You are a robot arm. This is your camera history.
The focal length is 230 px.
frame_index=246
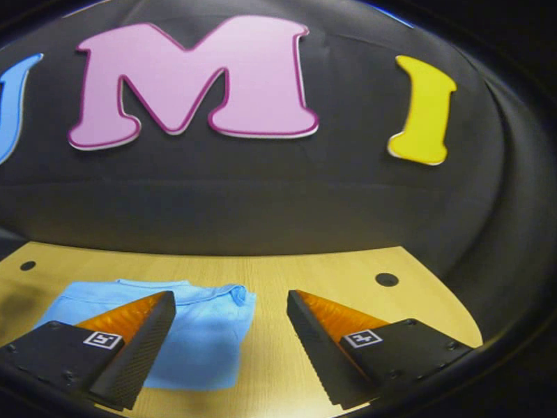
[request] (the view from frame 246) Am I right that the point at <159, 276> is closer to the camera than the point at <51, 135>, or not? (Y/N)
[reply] N
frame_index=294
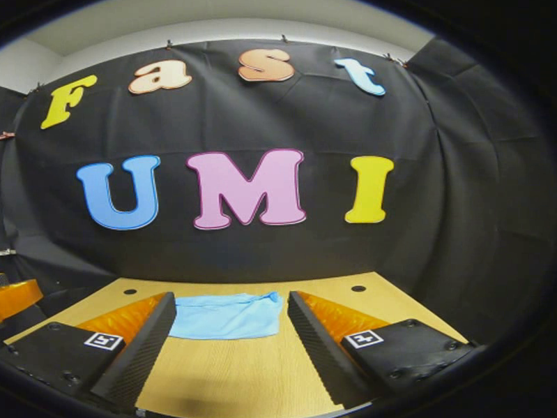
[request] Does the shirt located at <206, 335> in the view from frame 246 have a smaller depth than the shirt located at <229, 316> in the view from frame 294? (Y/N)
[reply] Y
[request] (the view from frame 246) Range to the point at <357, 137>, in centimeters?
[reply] 36.5 cm
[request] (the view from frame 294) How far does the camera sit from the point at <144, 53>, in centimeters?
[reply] 56.0 cm
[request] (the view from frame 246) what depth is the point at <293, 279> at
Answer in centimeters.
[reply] 45.3 cm
